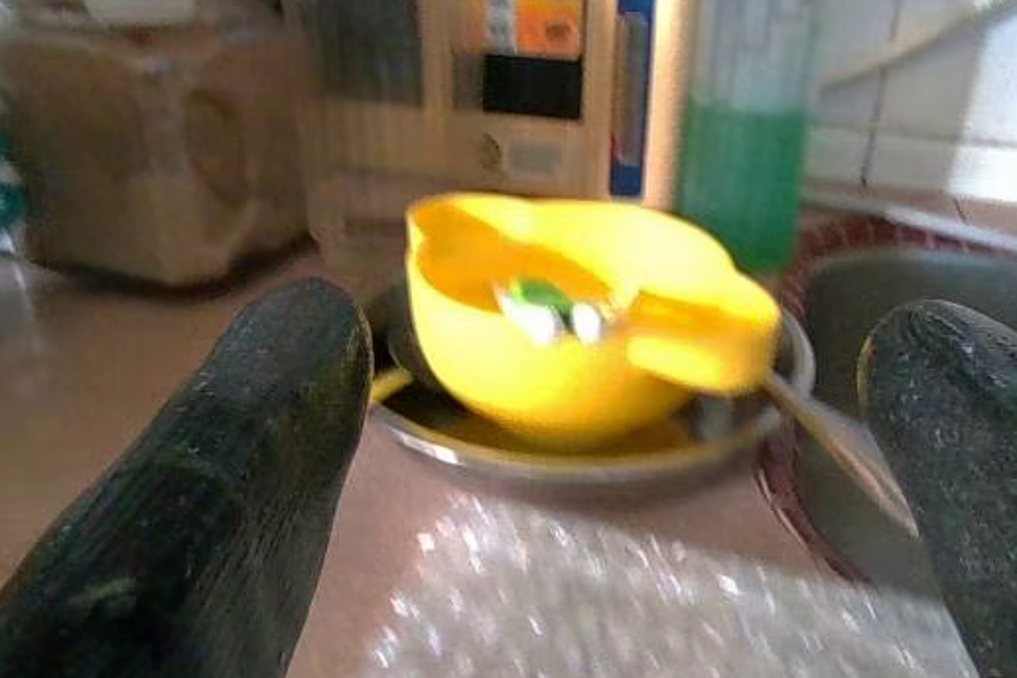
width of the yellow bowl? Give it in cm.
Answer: 11.0 centimeters
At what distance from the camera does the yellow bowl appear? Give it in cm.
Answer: 22.3 centimeters
